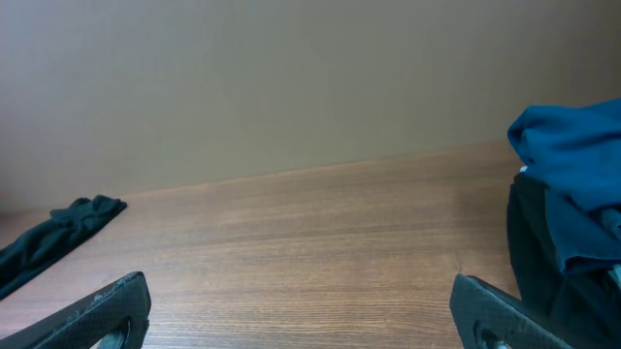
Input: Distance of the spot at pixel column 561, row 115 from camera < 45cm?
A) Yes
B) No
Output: A)
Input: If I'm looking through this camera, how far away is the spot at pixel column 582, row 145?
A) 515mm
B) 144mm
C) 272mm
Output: C)
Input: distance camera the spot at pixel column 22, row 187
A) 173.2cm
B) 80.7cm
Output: B)
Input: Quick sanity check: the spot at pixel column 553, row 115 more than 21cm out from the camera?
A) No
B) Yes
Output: B)
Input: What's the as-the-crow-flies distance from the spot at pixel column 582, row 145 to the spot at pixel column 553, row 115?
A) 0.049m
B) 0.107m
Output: A)
